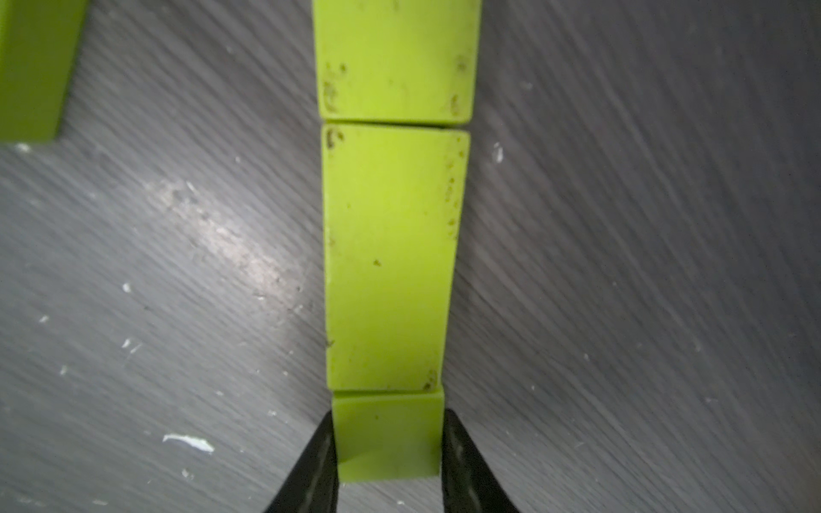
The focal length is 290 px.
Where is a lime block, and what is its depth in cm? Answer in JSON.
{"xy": [386, 448], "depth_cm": 7.9}
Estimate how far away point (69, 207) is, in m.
0.071
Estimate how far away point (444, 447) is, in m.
0.084
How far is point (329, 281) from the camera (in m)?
0.064
